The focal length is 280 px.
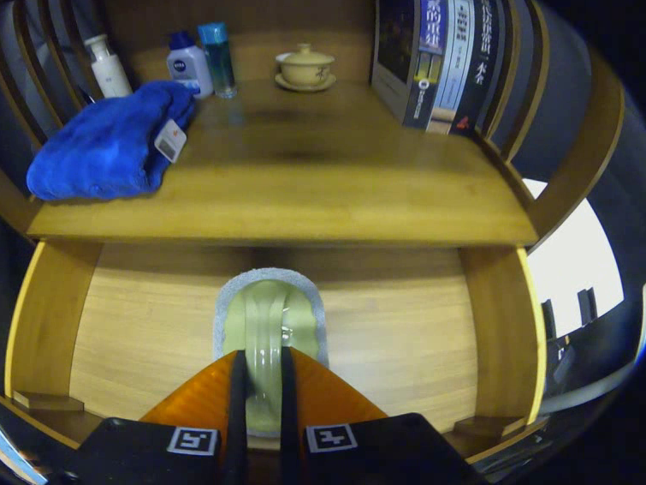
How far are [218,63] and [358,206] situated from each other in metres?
0.317

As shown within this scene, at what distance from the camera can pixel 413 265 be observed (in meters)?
0.350

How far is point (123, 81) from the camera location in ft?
0.924

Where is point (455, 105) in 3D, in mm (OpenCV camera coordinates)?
(179, -192, 285)

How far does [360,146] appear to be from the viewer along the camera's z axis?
0.952ft

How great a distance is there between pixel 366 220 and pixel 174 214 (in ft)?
0.533

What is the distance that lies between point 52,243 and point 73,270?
57 mm

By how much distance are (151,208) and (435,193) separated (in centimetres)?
26.9

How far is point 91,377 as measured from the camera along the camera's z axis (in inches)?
8.69

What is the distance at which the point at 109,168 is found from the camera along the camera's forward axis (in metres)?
0.183

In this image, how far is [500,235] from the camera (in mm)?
230

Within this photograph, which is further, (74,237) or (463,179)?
(463,179)

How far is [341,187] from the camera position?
9.77 inches

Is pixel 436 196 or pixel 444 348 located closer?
pixel 436 196

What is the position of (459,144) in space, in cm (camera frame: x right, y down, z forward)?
(18.7, -14.4, 31.8)

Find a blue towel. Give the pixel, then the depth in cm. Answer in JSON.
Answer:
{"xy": [106, 147], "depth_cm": 18.6}

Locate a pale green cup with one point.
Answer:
(269, 327)

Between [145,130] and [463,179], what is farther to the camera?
[463,179]

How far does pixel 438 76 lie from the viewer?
251 millimetres

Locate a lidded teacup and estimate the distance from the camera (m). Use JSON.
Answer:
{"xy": [305, 67], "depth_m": 0.323}

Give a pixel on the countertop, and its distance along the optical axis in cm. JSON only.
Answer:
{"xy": [299, 182], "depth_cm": 24.8}

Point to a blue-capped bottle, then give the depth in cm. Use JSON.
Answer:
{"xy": [187, 62], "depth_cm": 28.8}

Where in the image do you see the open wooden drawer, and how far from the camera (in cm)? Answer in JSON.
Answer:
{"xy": [136, 337], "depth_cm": 26.4}
